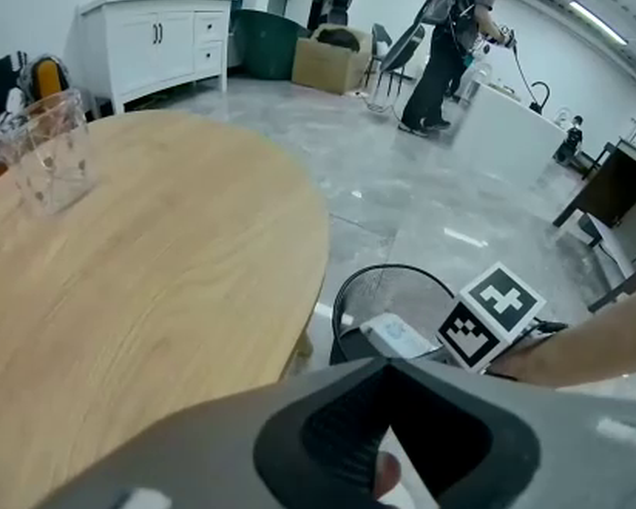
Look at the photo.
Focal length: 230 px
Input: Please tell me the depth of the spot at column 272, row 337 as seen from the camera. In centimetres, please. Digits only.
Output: 13.2
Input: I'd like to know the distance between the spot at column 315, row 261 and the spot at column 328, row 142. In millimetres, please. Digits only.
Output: 1278
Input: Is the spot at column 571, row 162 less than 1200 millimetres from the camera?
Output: No
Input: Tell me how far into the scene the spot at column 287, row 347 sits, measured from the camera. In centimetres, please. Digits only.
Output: 12.9
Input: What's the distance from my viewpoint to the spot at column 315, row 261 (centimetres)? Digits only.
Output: 16.8
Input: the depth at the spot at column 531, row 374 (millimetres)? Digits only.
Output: 144
